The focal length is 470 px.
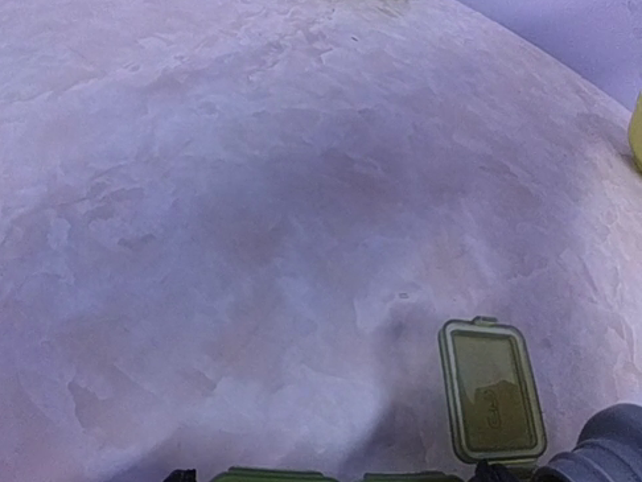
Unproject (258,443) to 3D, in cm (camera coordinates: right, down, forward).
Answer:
(-1.6, 5.2, 11.1)

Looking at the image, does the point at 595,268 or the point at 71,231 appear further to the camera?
the point at 595,268

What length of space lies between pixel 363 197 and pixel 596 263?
0.12 m

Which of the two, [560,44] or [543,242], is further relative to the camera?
[560,44]

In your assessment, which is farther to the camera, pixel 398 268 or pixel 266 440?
pixel 398 268

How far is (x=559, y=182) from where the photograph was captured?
0.25 meters

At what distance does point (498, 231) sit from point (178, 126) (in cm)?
14.6

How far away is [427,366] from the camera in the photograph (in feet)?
0.46

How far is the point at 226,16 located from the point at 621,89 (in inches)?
19.42

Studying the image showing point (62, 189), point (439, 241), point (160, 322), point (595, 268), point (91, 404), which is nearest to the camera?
point (91, 404)

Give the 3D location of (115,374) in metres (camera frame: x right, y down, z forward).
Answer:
(-0.055, 0.035, 0.113)

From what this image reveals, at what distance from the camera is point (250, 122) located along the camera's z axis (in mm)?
202

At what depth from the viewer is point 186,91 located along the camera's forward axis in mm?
207

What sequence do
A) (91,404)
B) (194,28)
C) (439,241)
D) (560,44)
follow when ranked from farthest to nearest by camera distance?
(560,44)
(194,28)
(439,241)
(91,404)

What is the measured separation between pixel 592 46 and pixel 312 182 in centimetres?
51.1

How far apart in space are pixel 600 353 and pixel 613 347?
1.2cm

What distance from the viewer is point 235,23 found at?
274 millimetres

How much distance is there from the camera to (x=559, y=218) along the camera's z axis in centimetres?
22.3

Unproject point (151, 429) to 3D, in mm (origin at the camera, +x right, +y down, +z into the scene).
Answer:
(-43, 47, 106)

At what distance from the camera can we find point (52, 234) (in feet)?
0.44

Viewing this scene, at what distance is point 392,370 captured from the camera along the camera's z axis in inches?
5.38

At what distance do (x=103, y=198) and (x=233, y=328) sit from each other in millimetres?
67

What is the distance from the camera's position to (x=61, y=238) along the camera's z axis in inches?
5.33
